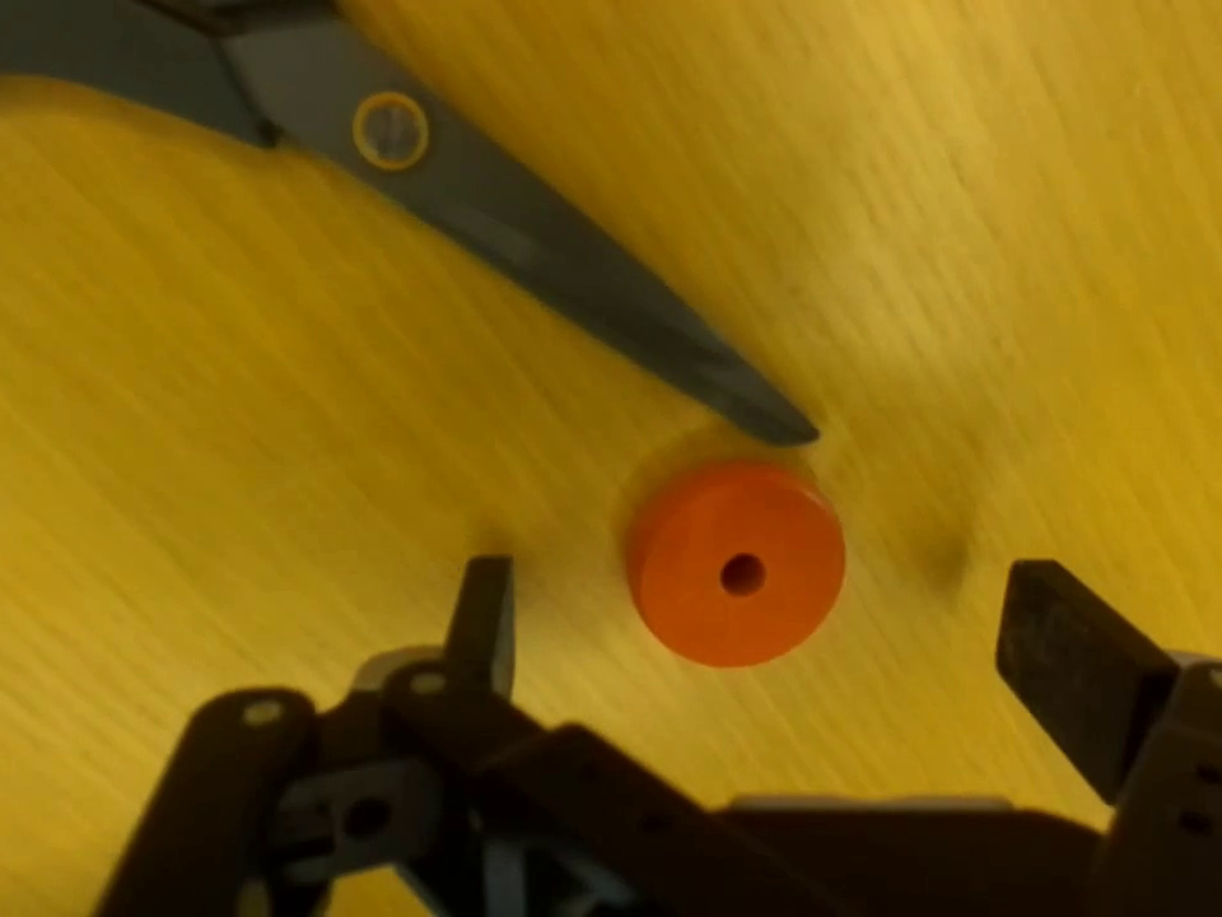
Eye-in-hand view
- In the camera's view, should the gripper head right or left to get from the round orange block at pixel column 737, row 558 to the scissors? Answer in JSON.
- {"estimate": "left"}
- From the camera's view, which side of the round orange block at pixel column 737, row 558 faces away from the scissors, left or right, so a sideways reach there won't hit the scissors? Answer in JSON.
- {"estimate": "right"}
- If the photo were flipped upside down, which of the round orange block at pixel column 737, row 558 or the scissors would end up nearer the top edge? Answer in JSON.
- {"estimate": "the round orange block"}
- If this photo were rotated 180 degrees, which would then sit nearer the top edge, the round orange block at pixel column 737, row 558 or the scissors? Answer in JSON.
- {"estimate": "the round orange block"}
